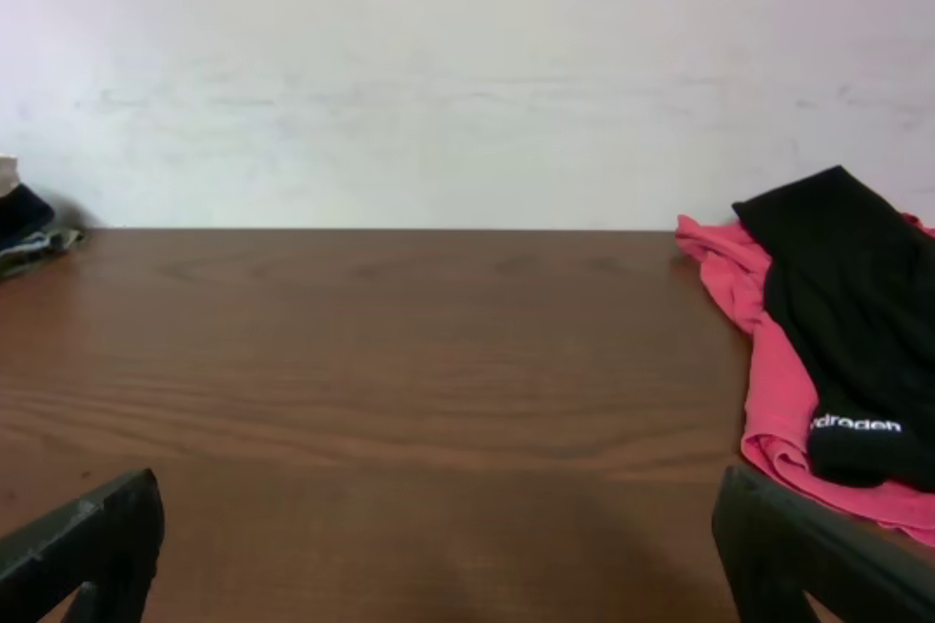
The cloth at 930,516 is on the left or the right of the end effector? Right
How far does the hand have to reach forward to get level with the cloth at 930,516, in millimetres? 134 millimetres
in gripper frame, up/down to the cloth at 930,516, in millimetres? Down 133 millimetres
